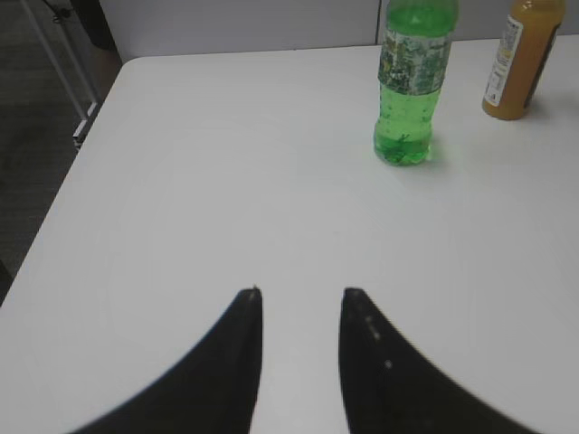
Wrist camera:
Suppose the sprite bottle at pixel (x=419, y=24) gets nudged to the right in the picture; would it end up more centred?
no
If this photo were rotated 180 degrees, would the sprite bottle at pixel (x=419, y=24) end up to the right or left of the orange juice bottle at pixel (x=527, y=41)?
right
